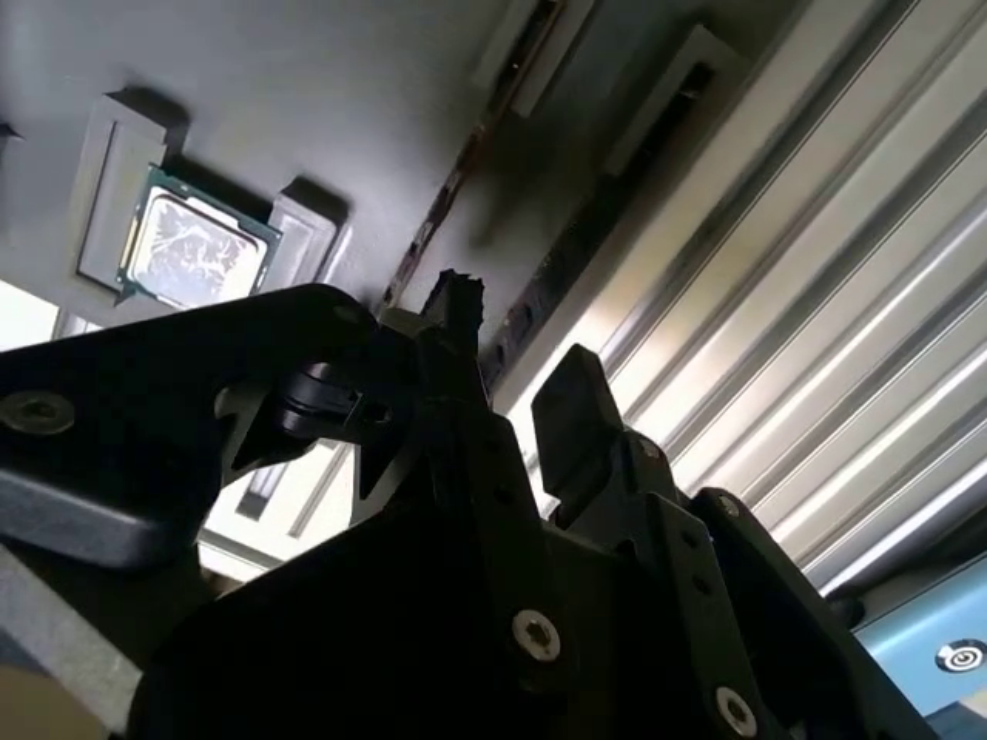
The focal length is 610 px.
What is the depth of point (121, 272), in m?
0.172
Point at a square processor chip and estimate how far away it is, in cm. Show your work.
Location: (196, 253)
Edges: (131, 230), (264, 273)
Apparent span = sqrt((264 - 131)**2 + (273 - 230)**2) = 140 px
True span ~ 3.7 cm
Depth = focal length * true span / apparent span = 610 * 3.7 / 140 = 16.1 cm
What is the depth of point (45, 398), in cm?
6.7
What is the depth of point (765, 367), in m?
0.201
